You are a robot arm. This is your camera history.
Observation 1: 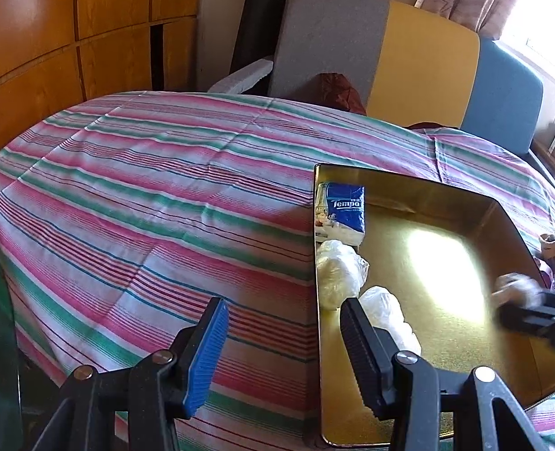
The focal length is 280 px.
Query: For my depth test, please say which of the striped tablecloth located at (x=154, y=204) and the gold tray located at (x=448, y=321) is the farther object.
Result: the striped tablecloth
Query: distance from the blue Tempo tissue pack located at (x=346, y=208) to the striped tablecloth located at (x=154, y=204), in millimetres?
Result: around 217 millimeters
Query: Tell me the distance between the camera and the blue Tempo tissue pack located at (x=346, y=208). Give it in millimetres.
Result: around 275 millimeters
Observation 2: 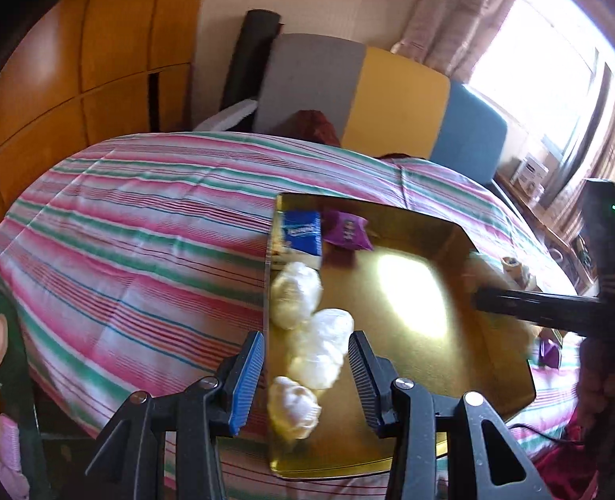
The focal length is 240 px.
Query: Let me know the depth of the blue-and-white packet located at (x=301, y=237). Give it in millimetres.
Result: around 252 millimeters
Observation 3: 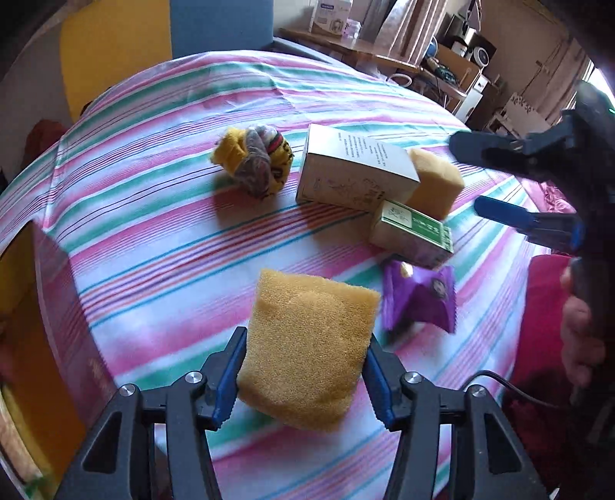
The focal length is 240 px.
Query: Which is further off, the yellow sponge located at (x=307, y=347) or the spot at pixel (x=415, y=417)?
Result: the yellow sponge located at (x=307, y=347)
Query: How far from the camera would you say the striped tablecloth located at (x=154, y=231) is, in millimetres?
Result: around 160 millimeters
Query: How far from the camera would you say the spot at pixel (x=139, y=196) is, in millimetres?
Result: around 171 millimeters
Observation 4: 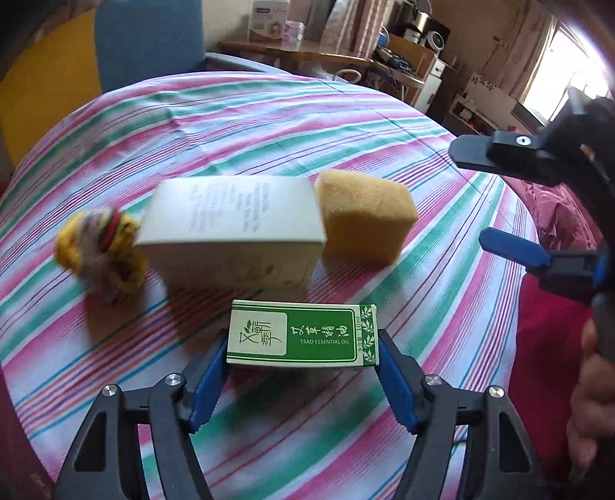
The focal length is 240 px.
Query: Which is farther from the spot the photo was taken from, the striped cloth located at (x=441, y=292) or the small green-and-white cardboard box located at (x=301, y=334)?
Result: the striped cloth
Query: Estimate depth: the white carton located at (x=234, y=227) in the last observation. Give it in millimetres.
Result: around 110 millimeters
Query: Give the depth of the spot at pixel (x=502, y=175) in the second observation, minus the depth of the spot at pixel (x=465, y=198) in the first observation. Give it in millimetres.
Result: 725 millimeters
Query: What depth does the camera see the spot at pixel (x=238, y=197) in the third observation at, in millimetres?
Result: around 190 millimeters
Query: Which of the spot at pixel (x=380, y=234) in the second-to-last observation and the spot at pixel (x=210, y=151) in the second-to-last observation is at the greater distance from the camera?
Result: the spot at pixel (x=210, y=151) in the second-to-last observation
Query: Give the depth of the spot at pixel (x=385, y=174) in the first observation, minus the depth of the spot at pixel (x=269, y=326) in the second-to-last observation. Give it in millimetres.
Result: 209 millimeters
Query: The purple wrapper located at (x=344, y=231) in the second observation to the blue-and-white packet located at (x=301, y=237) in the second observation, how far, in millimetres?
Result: around 49 millimeters
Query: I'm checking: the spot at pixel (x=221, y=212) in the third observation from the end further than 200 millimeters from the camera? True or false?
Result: true
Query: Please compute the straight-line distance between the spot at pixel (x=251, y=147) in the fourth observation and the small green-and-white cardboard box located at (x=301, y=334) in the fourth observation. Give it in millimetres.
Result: around 208 millimeters
